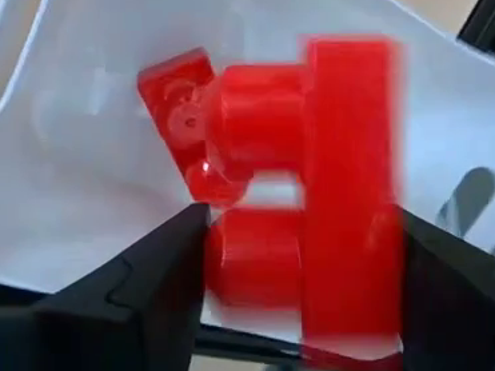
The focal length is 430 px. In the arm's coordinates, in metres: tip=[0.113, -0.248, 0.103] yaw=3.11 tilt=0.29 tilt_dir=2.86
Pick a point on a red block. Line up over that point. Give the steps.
Red block: at (327, 172)
Where the gripper would land: (296, 224)
Gap right in the image: about -0.002 m
Gap up in the image: about 0.024 m
Image right, in the arm's axes = (cos(yaw), sin(yaw)) = (cos(3.11), sin(3.11)) = (-1.000, 0.032)
Image up, in the arm's axes = (-sin(yaw), cos(yaw)) = (-0.032, -1.000)
Move = gap right * image right + gap up * image up = -0.002 * (-1.000, 0.032) + 0.024 * (-0.032, -1.000) = (0.001, -0.024) m
Target = tip + move = (0.113, -0.248) + (0.001, -0.024) = (0.114, -0.272) m
Distance to move = sqrt(0.001^2 + (-0.024)^2) = 0.024 m
Lined up already (within 0.02 m)? 0.024 >= 0.02, so no
